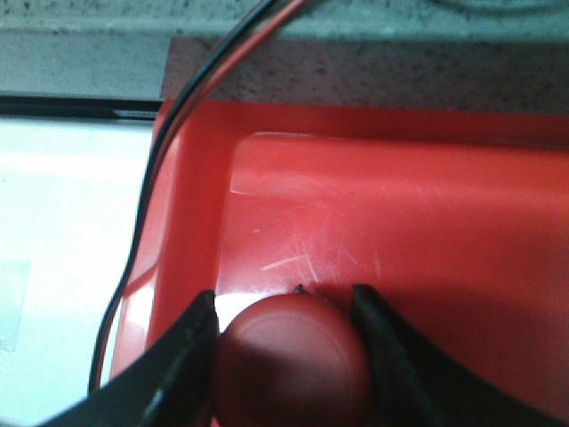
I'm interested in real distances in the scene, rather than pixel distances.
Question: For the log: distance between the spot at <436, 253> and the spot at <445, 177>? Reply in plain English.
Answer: The distance separating the spot at <436, 253> and the spot at <445, 177> is roughly 3.0 centimeters.

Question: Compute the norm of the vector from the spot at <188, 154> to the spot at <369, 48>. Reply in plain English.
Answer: A string stretched from the spot at <188, 154> to the spot at <369, 48> would measure 8.9 centimeters.

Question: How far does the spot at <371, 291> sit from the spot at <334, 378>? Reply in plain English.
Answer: The distance of the spot at <334, 378> from the spot at <371, 291> is about 2.5 centimeters.

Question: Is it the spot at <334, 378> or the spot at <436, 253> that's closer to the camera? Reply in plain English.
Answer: Of the spot at <334, 378> and the spot at <436, 253>, nearest the camera position is the spot at <334, 378>.

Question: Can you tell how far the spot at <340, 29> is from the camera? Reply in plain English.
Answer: The photo places the spot at <340, 29> at a depth of 9.4 centimeters.

